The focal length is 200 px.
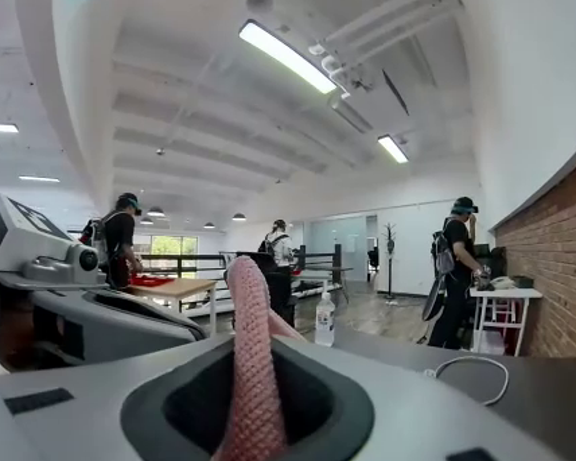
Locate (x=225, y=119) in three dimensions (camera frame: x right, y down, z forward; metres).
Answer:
(-1.121, -2.105, 3.396)

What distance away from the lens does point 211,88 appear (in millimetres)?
2362

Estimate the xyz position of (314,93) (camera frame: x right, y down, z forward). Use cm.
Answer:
(45.4, -207.5, 278.1)

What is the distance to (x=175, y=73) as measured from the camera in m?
1.909

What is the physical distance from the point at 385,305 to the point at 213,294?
11.965ft

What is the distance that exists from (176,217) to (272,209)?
2.715 meters

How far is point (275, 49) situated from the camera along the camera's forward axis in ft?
4.883

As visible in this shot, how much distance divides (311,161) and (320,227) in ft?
6.182

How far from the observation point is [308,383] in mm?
64

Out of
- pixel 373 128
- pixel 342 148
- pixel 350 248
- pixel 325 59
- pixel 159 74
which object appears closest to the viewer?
pixel 325 59

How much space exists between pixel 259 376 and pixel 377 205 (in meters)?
5.644

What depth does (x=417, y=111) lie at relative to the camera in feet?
8.810

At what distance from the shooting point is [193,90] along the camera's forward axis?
2.273 m

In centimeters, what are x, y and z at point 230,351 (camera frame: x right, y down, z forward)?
(-2.4, 5.4, 7.9)

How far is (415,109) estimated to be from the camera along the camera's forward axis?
2.663 metres

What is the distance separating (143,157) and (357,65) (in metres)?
4.457

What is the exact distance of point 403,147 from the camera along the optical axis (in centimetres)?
371.8

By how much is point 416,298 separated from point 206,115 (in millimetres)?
5968

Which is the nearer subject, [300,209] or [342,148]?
[342,148]

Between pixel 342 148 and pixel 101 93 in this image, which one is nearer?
pixel 101 93

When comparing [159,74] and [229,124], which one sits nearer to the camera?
[159,74]

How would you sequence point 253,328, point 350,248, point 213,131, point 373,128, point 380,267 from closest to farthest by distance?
point 253,328
point 373,128
point 213,131
point 380,267
point 350,248

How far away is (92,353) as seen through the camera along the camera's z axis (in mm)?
56
